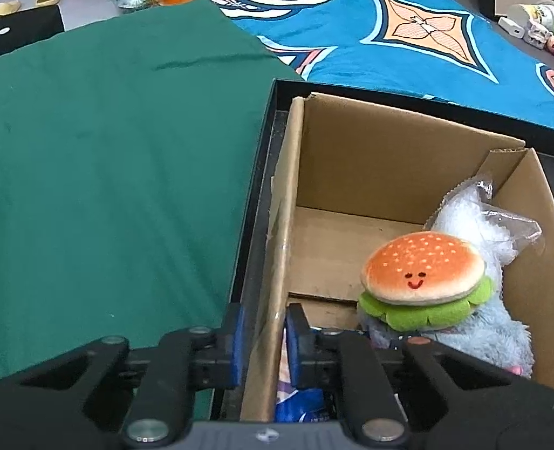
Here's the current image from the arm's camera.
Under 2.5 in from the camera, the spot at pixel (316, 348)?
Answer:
no
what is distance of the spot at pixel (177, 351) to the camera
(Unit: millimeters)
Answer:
87 mm
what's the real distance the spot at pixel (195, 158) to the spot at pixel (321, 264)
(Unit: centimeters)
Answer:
13.7 cm
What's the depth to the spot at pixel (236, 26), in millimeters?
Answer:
430 mm
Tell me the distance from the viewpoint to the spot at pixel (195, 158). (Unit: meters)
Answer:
0.310 m
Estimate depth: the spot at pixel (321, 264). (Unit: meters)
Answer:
0.243 m
